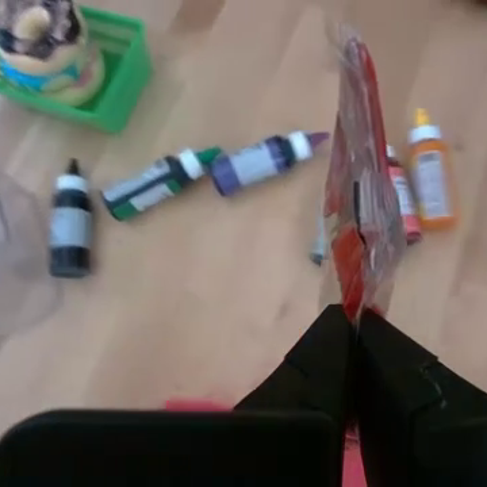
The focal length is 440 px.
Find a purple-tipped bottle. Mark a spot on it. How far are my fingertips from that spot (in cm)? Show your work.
Where the fingertips would meet: pixel (343, 324), depth: about 11.0 cm
Purple-tipped bottle: pixel (242, 168), depth: about 40.9 cm
Forward = object depth - fingertip depth = 40.9 - 11.0 = 29.9 cm
Right of the fingertips: about -6.6 cm
Down from the fingertips: about -9.3 cm
Total distance = sqrt(forward^2 + right^2 + down^2) = sqrt(29.9^2 + (-6.6)^2 + (-9.3)^2) = 32.0 cm
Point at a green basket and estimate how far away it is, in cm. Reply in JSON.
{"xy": [117, 31], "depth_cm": 45.0}
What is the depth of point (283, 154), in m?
0.415
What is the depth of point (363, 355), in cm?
8.3
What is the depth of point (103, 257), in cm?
42.7
